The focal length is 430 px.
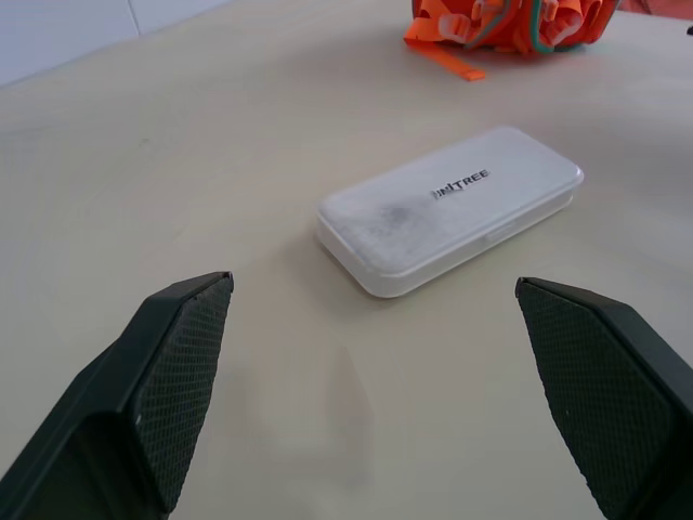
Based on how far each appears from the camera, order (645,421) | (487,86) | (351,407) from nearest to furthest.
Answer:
(645,421), (351,407), (487,86)

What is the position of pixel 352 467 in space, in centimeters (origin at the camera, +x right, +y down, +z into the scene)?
(0.2, 7.8, 16.0)

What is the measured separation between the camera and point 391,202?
239mm

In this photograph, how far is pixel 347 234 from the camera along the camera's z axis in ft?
0.735

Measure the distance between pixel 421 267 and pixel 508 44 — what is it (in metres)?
0.333

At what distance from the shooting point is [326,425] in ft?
0.565

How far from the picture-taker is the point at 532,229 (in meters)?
0.256

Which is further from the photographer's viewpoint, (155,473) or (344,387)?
(344,387)

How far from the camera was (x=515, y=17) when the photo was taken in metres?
0.392

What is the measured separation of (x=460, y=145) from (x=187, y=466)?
25.6 cm

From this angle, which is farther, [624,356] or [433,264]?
[433,264]

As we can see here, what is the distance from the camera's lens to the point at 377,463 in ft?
0.530

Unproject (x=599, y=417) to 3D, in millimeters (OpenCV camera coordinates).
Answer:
(42, 26, 70)

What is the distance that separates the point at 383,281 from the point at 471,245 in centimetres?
5.4

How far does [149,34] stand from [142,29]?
11 mm

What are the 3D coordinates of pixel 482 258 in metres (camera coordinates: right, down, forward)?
(0.077, -0.002, 0.242)

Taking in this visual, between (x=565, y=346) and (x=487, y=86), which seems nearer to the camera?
(x=565, y=346)

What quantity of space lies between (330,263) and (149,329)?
17.7 centimetres

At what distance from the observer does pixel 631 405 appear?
0.207 feet

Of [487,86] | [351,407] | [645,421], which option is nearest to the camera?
[645,421]

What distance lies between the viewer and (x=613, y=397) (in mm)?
67

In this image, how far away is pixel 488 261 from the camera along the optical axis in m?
0.240

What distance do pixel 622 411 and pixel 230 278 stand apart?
82 mm
